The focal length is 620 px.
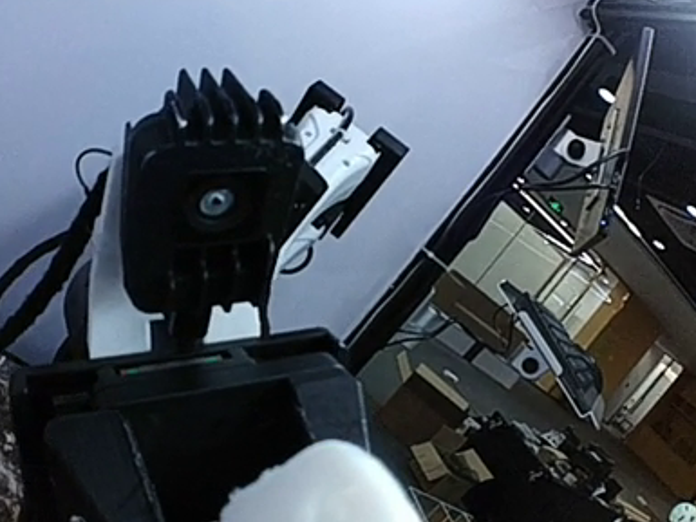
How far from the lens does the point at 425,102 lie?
2.253ft

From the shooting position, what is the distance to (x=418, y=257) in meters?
0.749

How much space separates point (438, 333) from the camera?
77.7 cm

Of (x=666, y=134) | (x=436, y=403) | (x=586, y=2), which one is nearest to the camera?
(x=586, y=2)

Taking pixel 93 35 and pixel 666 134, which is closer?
pixel 93 35

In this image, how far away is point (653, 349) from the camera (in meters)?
5.352

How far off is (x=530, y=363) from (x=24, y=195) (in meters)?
0.668

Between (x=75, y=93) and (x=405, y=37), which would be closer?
(x=75, y=93)

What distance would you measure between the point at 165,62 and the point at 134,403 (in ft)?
1.737

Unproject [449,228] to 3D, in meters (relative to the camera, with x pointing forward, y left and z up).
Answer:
(0.744, -0.122, 0.039)

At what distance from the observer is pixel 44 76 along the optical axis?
1.881 ft

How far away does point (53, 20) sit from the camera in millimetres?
556

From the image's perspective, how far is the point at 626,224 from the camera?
5.714m

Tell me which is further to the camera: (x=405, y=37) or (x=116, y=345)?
(x=405, y=37)

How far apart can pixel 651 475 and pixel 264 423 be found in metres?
5.809

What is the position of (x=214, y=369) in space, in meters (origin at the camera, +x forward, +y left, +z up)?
(0.169, 0.037, -0.030)

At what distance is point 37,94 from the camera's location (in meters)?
0.578

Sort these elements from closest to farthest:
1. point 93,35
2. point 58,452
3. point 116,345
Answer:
point 58,452 < point 116,345 < point 93,35

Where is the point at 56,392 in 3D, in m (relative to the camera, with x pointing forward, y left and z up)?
(0.155, 0.079, -0.037)

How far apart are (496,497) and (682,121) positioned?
2.930 metres

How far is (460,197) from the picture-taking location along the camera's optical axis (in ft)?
2.421

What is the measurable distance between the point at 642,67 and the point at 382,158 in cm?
30.8

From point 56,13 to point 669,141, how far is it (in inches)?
186.55
